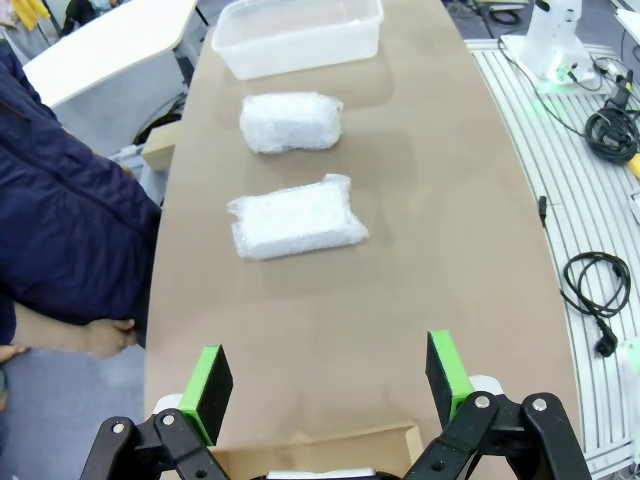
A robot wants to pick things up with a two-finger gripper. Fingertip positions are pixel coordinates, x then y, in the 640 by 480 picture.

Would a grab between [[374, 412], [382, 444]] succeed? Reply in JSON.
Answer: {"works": true}

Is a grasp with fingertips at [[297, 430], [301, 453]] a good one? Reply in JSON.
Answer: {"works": false, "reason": "off_balance"}

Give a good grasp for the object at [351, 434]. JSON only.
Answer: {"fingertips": [[344, 423], [348, 447]]}

